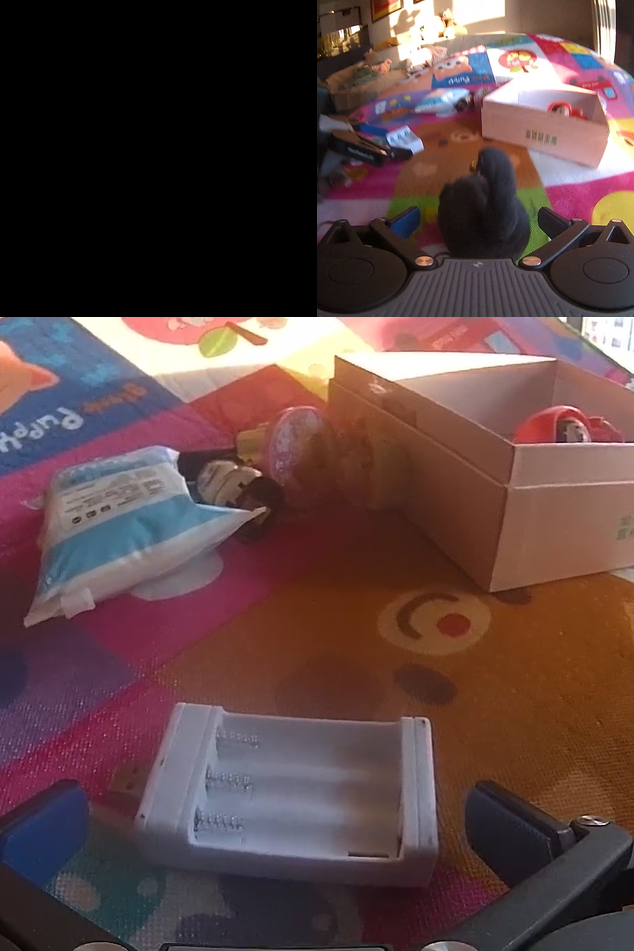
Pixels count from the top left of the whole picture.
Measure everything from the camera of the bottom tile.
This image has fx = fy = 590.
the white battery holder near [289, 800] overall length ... 75 millimeters.
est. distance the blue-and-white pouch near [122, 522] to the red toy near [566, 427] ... 263 millimeters.
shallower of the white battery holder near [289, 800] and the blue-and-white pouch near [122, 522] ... The white battery holder.
